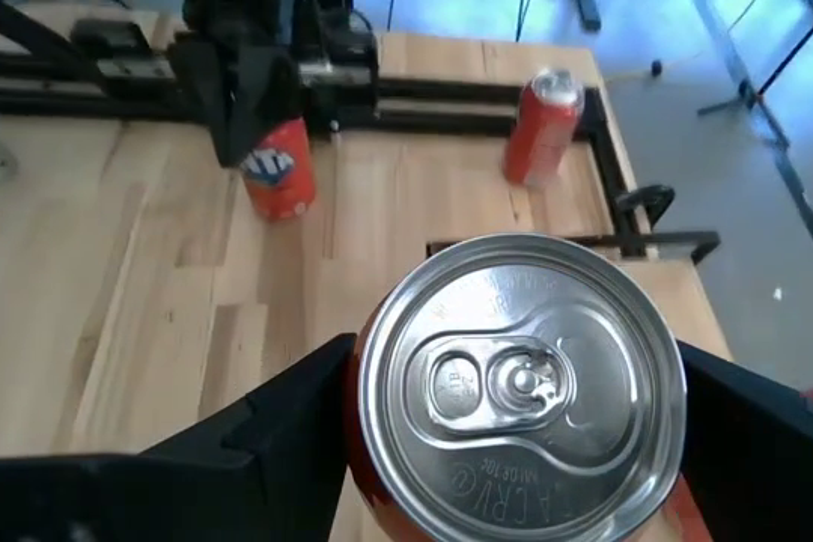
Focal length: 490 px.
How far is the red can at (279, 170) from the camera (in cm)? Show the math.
Actual size ~ 5.9 cm
Edges: (244, 178), (311, 164)
Apparent size = sqrt((311 - 244)**2 + (178 - 164)**2) = 68 px
Distance = focal length * actual size / apparent size = 490 * 5.9 / 68 = 42.5 cm
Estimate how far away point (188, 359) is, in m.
0.413
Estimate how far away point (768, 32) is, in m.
2.329
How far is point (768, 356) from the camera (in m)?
1.475
